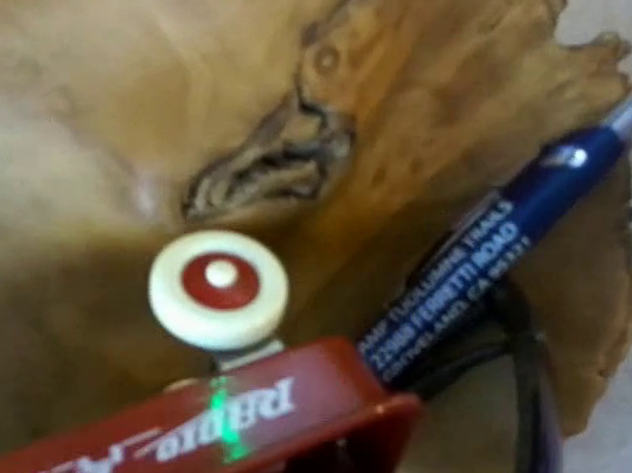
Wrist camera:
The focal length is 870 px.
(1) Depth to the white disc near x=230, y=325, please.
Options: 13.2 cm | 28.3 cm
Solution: 13.2 cm
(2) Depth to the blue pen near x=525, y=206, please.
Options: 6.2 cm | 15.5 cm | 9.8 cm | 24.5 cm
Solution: 15.5 cm
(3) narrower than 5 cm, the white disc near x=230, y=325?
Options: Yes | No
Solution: Yes
